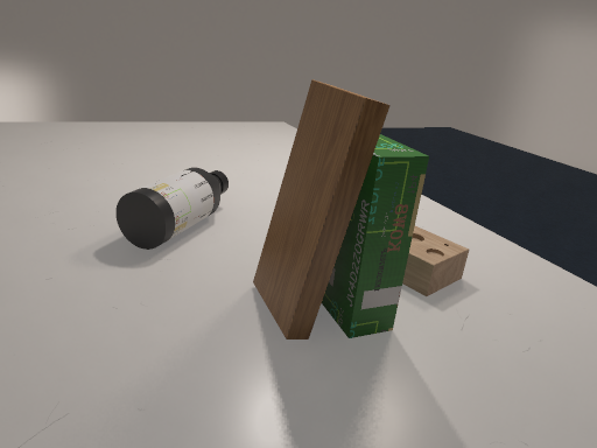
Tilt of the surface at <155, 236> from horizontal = 89 degrees
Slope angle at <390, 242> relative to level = 90 degrees
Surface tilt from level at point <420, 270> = 90 degrees
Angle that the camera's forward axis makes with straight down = 67 degrees
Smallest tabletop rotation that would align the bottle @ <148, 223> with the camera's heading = 19 degrees
